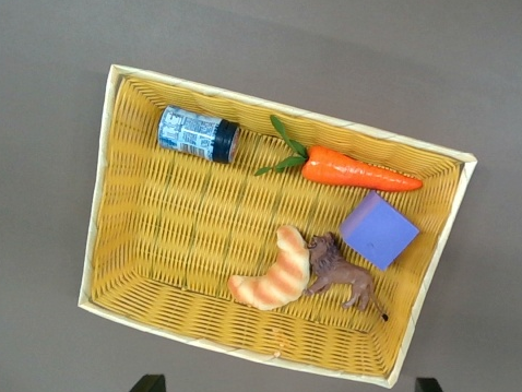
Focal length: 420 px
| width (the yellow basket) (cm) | 38.2 |
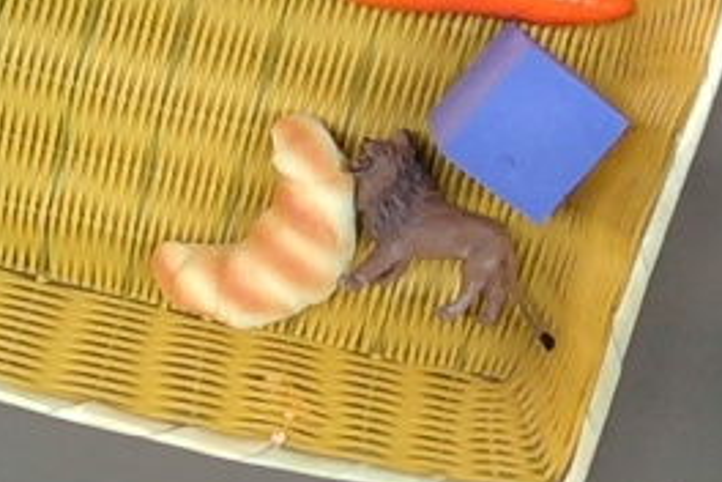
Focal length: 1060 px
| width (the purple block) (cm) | 7.3 |
